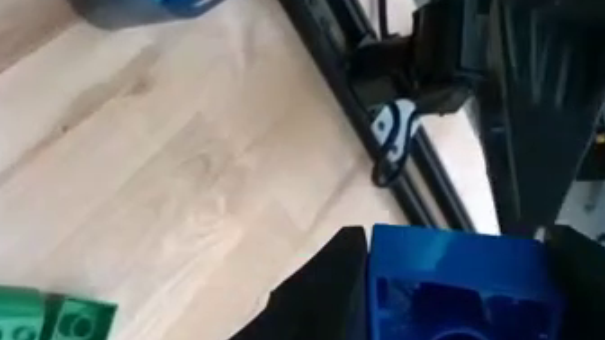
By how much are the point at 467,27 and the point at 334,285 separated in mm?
406

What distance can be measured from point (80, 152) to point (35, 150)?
0.083 feet

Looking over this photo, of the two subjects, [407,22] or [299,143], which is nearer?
[299,143]

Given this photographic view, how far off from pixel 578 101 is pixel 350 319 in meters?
0.143

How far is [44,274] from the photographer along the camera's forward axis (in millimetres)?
367

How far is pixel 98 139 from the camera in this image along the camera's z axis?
39.2cm

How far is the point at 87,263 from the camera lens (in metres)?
0.385

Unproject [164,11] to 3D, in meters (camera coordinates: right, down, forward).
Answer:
(-0.077, -0.091, 0.348)

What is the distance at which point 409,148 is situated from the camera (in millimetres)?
610

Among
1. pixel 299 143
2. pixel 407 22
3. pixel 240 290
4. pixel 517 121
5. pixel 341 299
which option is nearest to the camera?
pixel 341 299

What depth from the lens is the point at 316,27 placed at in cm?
51.0

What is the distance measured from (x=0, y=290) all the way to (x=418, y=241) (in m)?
0.307

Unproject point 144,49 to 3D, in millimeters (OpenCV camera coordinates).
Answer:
(-104, -82, 416)

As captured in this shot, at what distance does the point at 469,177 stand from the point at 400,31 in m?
0.214

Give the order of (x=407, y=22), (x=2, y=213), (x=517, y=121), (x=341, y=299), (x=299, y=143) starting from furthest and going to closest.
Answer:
1. (x=407, y=22)
2. (x=299, y=143)
3. (x=2, y=213)
4. (x=517, y=121)
5. (x=341, y=299)

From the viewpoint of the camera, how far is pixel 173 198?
0.427 meters

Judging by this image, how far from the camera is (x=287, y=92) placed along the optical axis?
50.7 cm

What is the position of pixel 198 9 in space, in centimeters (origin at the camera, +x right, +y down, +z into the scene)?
(-5.9, -9.4, 35.1)

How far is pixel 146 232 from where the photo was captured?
41.3 cm

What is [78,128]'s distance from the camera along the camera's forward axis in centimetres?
38.3

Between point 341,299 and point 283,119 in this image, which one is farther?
point 283,119

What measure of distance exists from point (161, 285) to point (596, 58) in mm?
327
